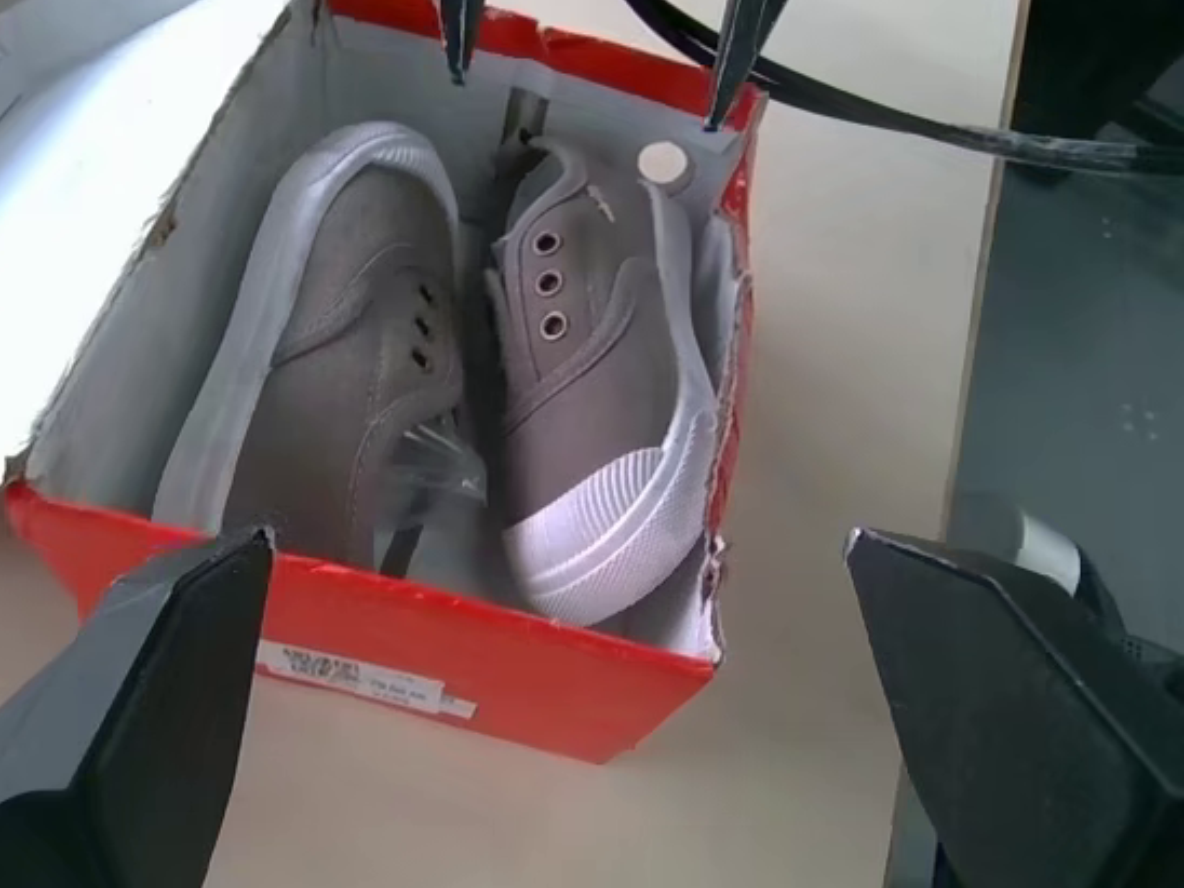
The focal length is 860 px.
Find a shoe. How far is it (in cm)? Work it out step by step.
Position in the image: (610, 422)
Endpoints: (507, 385), (707, 372)
Size in pixels = sqrt((707 - 507)^2 + (385 - 372)^2) = 200 px
Real size ≈ 4.9 cm
Depth = focal length * real size / size in pixels = 860 * 4.9 / 200 = 21.1 cm
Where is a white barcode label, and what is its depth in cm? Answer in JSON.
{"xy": [299, 664], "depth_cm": 19.8}
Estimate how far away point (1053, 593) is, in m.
0.075
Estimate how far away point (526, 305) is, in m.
0.214
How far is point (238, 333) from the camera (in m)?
0.186
